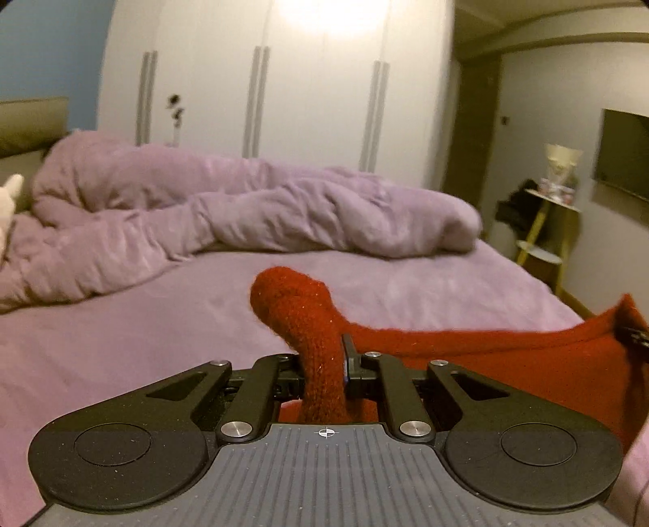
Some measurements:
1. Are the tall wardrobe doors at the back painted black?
No, the wardrobe doors are white.
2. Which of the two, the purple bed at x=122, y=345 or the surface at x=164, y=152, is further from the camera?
the surface at x=164, y=152
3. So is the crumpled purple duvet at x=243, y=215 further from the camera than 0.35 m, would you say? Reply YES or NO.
YES
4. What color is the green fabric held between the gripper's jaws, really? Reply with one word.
Red
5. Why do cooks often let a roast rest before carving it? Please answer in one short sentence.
Resting helps the meat keep more of its juices when it is cut.
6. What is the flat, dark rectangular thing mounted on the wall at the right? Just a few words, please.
A wall-mounted TV
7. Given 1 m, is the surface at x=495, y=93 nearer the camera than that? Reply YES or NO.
NO
